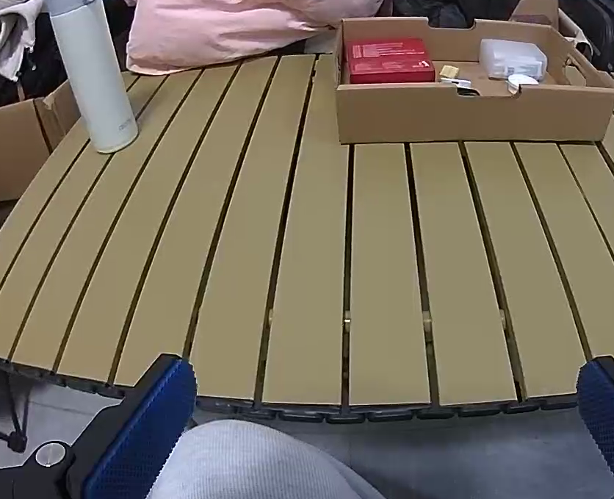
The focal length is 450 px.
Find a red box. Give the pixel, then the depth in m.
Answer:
(388,59), 0.501 m

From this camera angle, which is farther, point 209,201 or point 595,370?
point 209,201

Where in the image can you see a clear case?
(511, 54)

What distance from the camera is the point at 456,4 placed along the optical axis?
569mm

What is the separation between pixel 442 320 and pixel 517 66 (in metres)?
0.382

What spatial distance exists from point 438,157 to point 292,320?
226mm

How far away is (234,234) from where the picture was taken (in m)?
0.384

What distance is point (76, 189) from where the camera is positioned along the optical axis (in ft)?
1.502

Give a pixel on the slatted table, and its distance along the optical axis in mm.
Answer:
(388,237), 363 mm

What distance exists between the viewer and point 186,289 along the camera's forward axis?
0.349 metres

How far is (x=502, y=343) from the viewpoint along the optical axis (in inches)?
11.22

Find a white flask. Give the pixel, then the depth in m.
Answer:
[91,68], 0.420 m

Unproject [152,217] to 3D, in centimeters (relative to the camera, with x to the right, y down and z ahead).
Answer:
(-14.8, -2.9, 41.2)

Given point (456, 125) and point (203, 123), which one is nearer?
point (456, 125)

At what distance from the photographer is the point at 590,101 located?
1.251 feet

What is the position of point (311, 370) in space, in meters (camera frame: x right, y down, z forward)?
(0.001, 0.080, 0.292)

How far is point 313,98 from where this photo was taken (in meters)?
0.526

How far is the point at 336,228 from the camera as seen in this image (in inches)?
14.78

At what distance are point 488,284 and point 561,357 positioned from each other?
0.080 meters

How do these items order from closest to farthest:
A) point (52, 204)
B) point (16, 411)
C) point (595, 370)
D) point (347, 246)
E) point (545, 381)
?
point (595, 370)
point (545, 381)
point (347, 246)
point (52, 204)
point (16, 411)

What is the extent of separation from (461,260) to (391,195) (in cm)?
9.4

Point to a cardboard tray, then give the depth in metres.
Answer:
(473, 116), 0.415 metres
